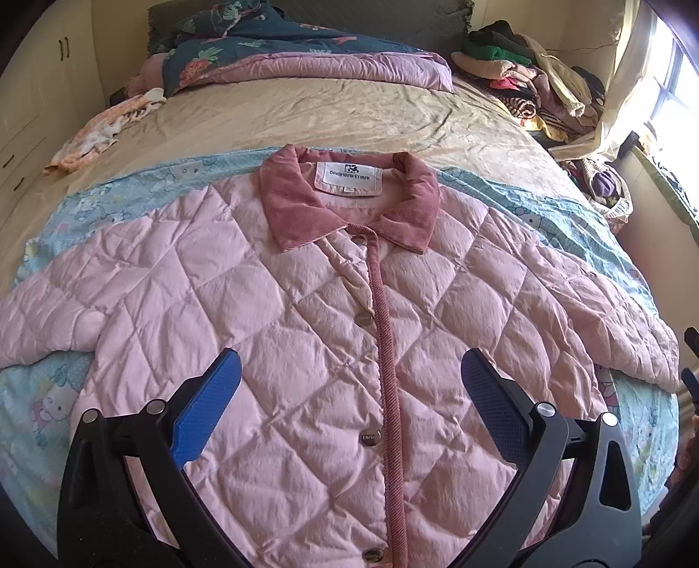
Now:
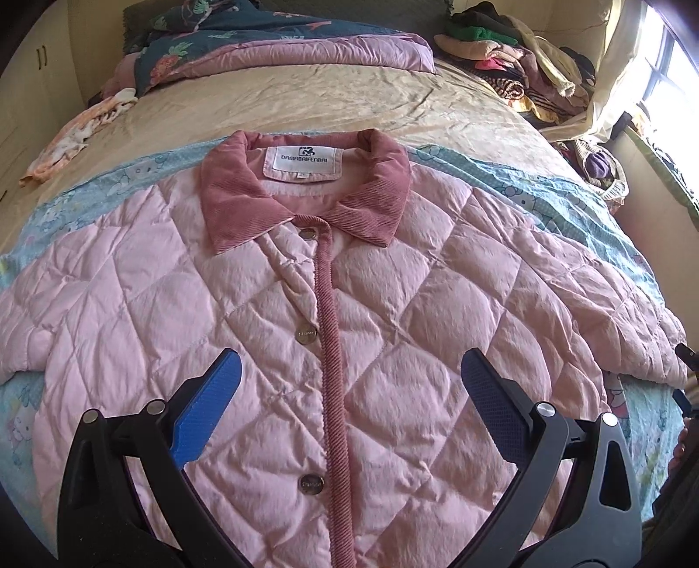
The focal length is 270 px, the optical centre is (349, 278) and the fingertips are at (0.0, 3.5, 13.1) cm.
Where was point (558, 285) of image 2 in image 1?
[557, 290]
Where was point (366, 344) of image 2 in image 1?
[409, 327]
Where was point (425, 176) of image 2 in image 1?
[450, 197]
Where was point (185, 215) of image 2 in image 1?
[248, 216]
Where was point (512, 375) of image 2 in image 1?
[519, 357]
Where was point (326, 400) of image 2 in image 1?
[381, 369]
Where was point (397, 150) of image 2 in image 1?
[428, 173]
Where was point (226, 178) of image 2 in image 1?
[286, 187]
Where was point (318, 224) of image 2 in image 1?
[367, 233]
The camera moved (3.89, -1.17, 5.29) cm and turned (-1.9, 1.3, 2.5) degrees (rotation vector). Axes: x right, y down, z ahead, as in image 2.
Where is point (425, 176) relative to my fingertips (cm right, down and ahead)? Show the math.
Match in image 1: (450, 197)
Lens distortion: too large to triangulate
Depth by eye ≈ 28.6 cm
Right of the camera ≈ 8.8 cm
Down from the camera ≈ -11.7 cm
From the fingertips = (right, down, depth) − fingertips = (8.8, -11.7, 28.6) − (0.0, 3.5, 13.1) = (8.8, -15.2, 15.5) cm
Between the fingers? no
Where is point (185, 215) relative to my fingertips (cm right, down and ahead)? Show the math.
Match in image 1: (248, 216)
Lens distortion: too large to triangulate
Depth by eye ≈ 22.8 cm
Right of the camera ≈ -16.3 cm
Down from the camera ≈ -6.3 cm
From the fingertips = (right, down, depth) − fingertips = (-16.3, -6.3, 22.8) − (0.0, 3.5, 13.1) = (-16.3, -9.8, 9.7) cm
Between the fingers? no
